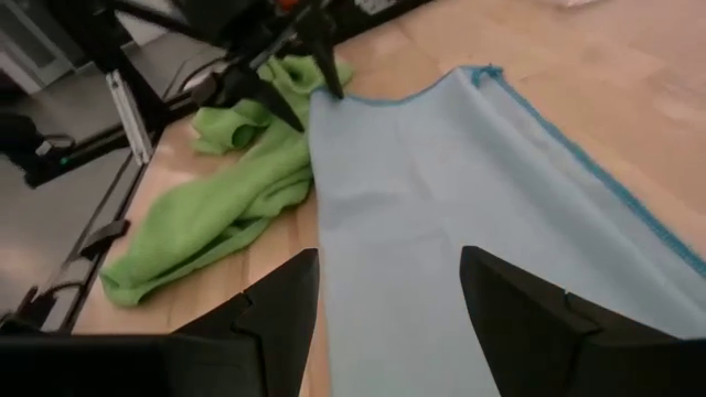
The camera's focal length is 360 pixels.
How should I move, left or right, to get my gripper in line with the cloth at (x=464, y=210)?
The cloth at (x=464, y=210)? right.
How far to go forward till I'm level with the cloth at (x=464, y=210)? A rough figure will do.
Estimated 14 centimetres.
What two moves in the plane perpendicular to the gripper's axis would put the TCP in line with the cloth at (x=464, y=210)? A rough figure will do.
Go 7 centimetres to the right and 4 centimetres down.
